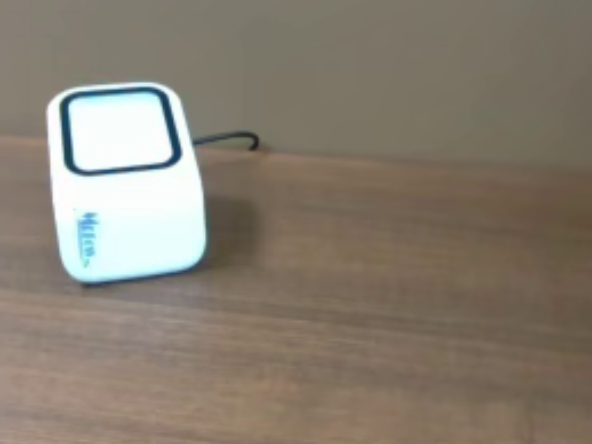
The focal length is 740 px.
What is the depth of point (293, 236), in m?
0.510
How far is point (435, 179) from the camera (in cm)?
59.3
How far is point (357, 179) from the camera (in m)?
0.592
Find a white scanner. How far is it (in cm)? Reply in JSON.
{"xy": [122, 149], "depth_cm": 46.9}
